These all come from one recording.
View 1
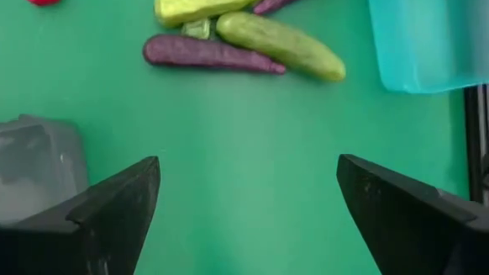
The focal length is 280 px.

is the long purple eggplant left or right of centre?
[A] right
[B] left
B
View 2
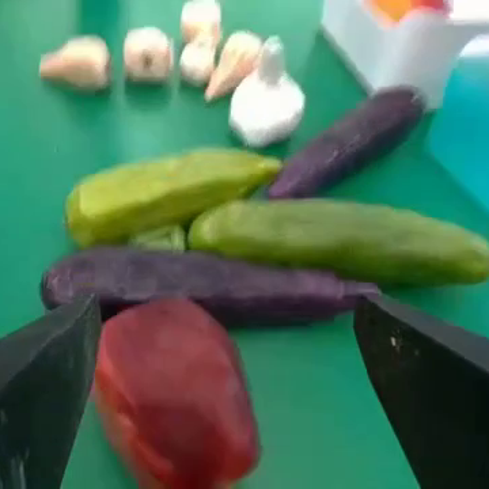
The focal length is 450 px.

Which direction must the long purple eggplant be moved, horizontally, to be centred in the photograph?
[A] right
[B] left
B
